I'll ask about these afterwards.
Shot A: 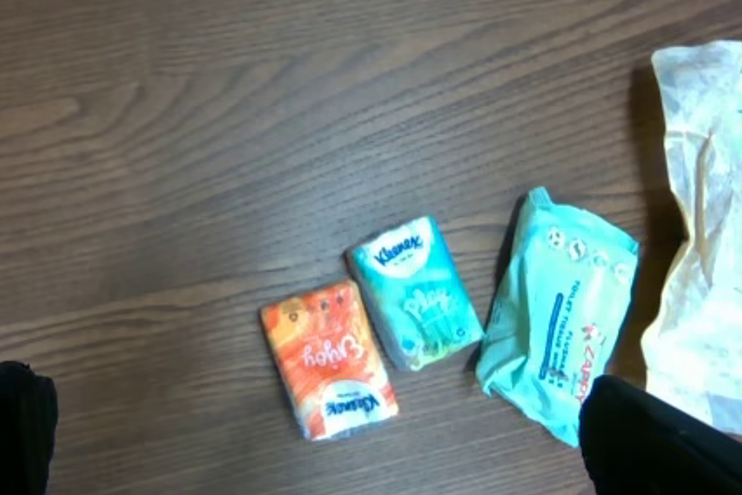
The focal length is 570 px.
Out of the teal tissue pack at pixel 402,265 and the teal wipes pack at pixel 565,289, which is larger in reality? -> teal wipes pack
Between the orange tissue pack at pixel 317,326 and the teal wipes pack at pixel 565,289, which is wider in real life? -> teal wipes pack
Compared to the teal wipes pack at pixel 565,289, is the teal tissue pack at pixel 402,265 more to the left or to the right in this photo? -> left
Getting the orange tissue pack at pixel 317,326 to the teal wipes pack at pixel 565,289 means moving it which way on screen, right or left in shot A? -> right
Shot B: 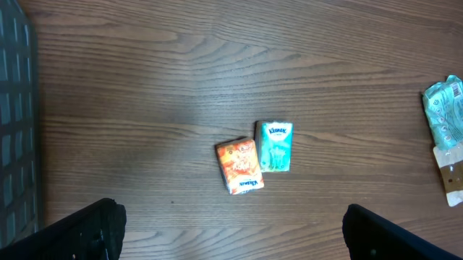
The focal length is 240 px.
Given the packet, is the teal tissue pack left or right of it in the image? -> left
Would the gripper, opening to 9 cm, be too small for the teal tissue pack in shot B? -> no
